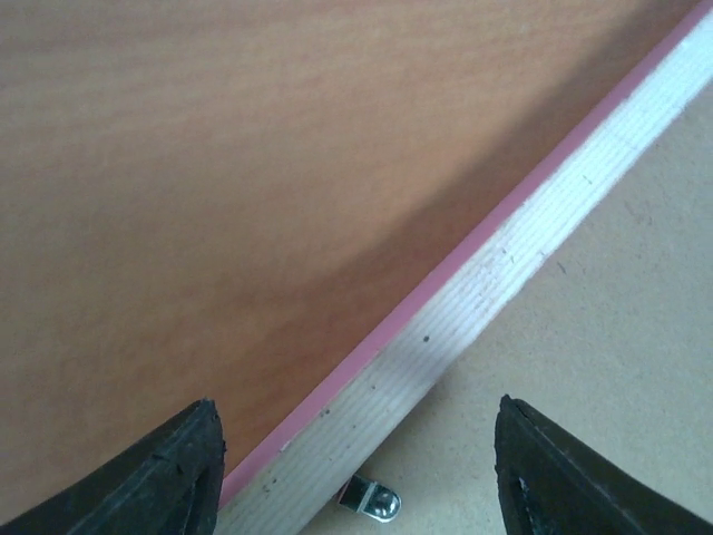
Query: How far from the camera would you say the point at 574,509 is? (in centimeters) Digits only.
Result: 6.2
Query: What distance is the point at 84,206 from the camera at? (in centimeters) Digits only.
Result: 10.4
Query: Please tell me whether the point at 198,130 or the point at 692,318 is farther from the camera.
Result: point at 692,318
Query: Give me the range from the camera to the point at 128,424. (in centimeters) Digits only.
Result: 10.2
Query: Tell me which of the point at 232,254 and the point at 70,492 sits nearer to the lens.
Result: point at 70,492
